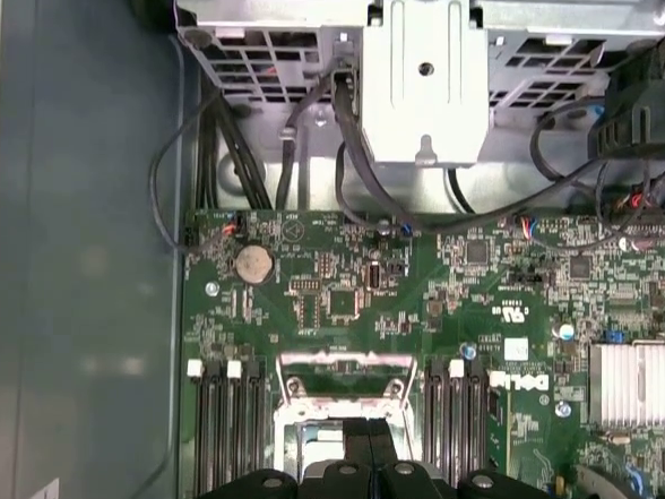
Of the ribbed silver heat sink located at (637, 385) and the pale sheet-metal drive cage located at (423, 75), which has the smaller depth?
The pale sheet-metal drive cage.
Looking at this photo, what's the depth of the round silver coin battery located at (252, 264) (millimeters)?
243 mm.
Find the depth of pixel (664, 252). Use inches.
9.7 in.
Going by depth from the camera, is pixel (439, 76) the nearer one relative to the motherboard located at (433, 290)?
Yes.
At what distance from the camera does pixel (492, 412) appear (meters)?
0.229 m.
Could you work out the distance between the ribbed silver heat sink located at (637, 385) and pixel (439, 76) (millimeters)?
196 mm.
